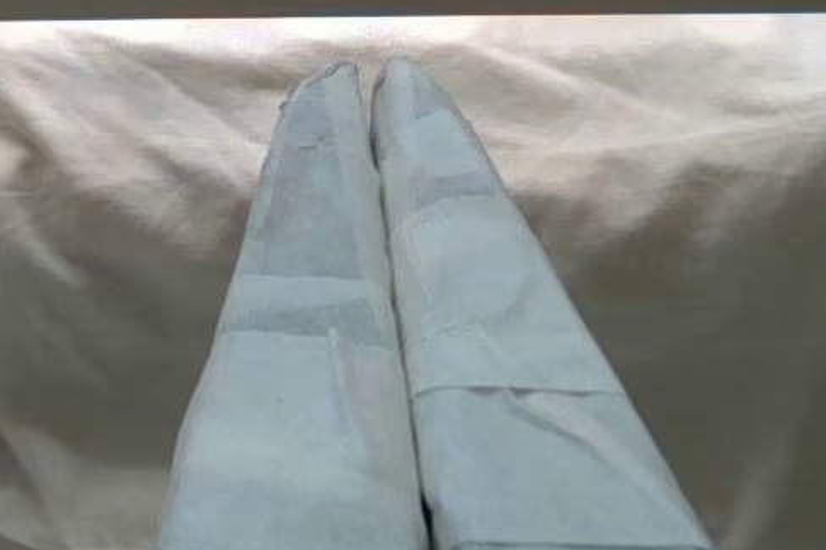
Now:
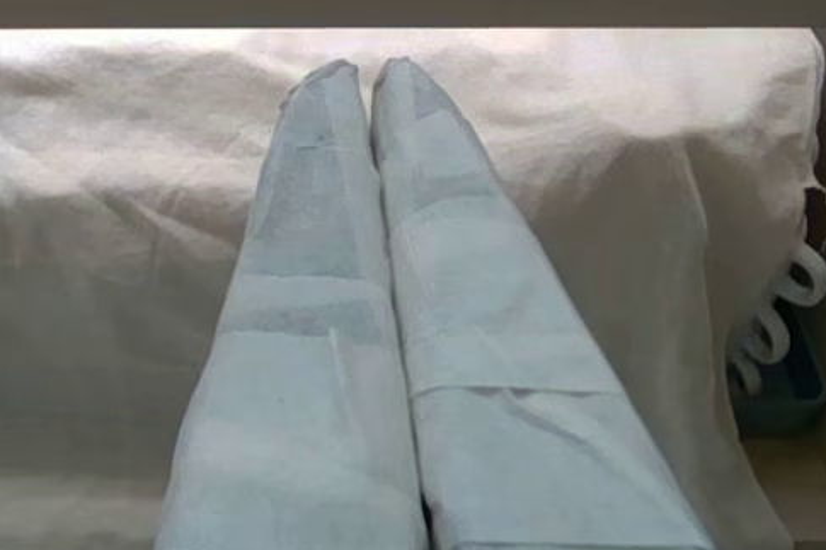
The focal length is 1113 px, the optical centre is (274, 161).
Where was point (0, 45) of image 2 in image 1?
[228, 39]
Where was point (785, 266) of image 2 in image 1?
out of view
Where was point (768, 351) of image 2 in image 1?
out of view
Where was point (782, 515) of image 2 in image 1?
out of view
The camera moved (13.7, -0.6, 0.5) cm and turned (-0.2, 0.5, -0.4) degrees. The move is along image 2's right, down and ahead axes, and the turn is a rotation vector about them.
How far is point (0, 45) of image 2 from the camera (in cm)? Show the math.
In image 1: (228, 39)
Lens distortion: small
With the camera's turn undone = (228, 39) rotated by (0.2, -0.5, 0.4) degrees = (219, 35)
Disparity in x = 219 - 0 = 219 px
Pixels from centre = 219 - 274 = -55 px
Depth = (focal length * move right - pixels from centre * move ahead) / disparity = (1113 * 13.7 - (-55) * 0.5) / 219 = (15248.1 - (-27.5)) / 219 = 15275.6 / 219 = 69.8 cm
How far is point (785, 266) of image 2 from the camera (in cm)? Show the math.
In image 1: out of view, so can't triangulate
Estimated depth: about 66.0 cm
